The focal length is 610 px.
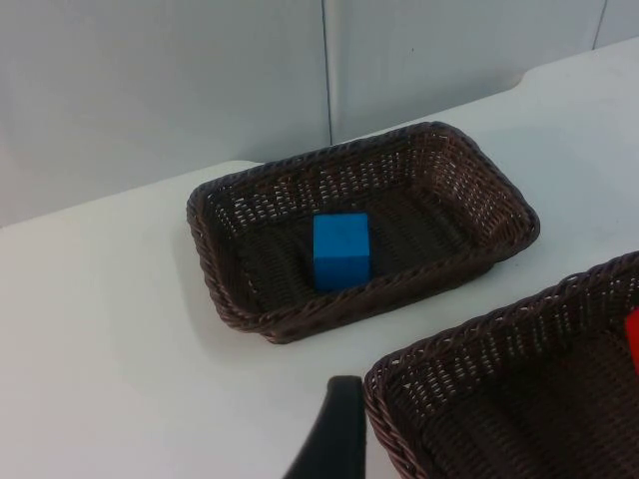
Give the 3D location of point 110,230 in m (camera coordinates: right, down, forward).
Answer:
(-0.230, -0.022, 0.663)

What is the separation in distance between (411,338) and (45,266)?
37.7cm

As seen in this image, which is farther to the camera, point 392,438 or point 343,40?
point 343,40

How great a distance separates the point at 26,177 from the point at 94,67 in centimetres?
14.3

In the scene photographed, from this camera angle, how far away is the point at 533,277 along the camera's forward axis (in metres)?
0.585

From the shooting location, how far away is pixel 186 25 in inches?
23.83

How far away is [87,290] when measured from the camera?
60.5cm

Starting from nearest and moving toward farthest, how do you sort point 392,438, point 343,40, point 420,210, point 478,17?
point 392,438 < point 420,210 < point 343,40 < point 478,17

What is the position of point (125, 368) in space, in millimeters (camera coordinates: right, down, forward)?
(-174, 103, 539)

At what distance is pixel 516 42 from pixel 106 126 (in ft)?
1.706

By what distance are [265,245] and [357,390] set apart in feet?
1.660

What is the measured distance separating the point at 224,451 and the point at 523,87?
0.600 m

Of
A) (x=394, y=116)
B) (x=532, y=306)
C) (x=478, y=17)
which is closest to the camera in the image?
(x=532, y=306)

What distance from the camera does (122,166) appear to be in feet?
2.238

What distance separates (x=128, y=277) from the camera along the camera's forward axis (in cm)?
61.3

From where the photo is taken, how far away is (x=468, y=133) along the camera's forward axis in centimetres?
74.6

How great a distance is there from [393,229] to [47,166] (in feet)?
1.204

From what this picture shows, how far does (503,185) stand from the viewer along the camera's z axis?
0.577 m

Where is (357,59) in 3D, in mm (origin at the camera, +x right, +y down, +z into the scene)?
(40, -223, 715)

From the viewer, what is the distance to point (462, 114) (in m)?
0.775

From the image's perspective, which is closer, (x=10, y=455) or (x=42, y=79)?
(x=10, y=455)

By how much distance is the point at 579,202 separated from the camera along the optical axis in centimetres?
65.3

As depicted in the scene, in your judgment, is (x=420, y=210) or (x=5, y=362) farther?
(x=420, y=210)
